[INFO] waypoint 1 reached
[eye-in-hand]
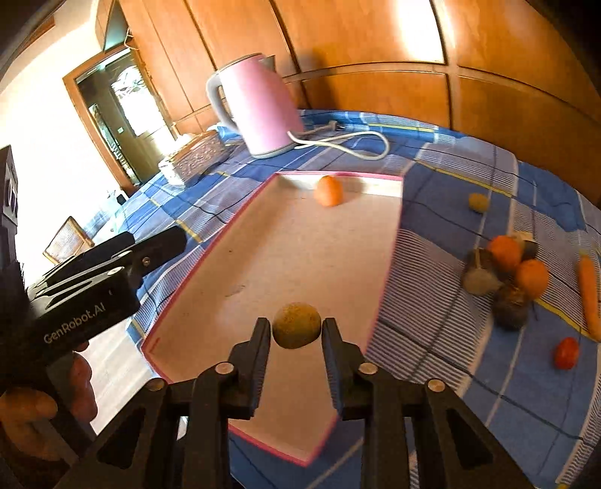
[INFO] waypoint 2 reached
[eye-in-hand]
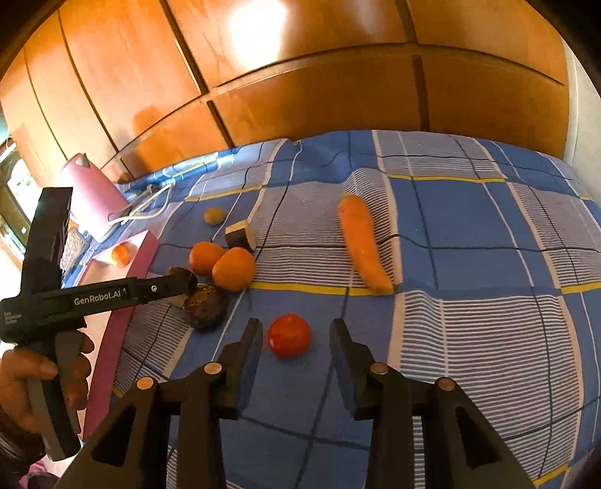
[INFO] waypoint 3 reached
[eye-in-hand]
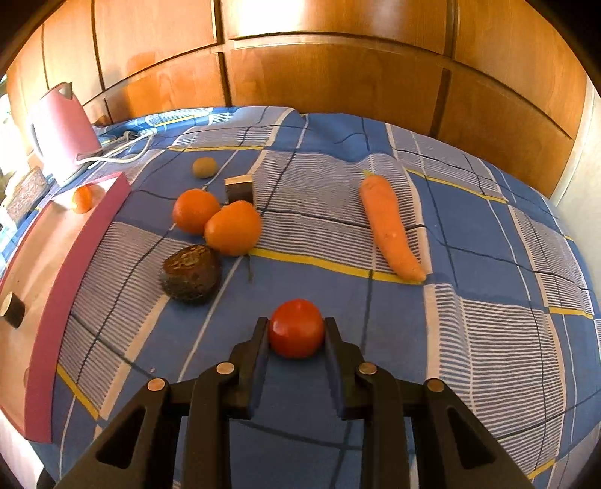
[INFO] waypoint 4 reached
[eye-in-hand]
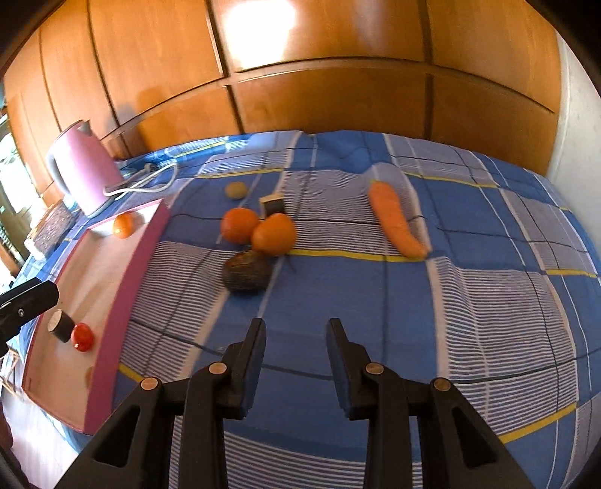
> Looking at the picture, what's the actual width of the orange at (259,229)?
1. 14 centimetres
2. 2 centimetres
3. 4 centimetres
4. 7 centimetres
3.
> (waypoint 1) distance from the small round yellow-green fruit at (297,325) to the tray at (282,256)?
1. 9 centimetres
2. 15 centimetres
2.
